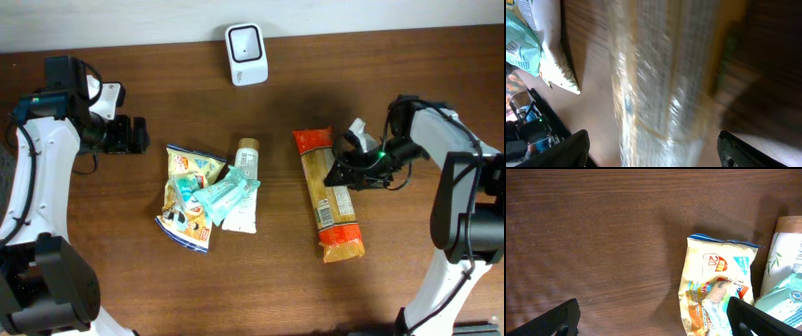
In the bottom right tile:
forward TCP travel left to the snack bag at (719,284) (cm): 10
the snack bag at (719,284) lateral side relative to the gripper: right
